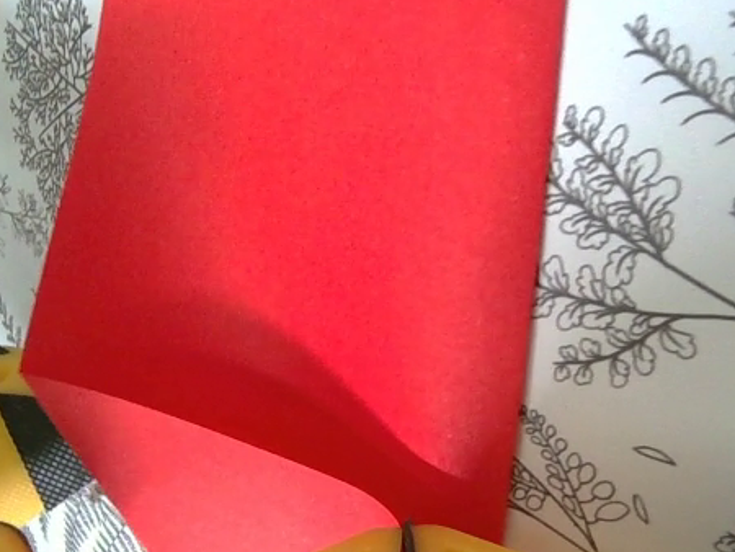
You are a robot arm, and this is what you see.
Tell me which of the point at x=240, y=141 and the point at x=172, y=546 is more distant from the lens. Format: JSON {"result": "point at x=172, y=546"}
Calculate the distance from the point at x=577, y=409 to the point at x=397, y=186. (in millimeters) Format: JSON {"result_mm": 40}
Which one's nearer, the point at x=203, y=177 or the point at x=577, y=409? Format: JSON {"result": "point at x=577, y=409"}
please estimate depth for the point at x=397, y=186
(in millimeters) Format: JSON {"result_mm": 93}
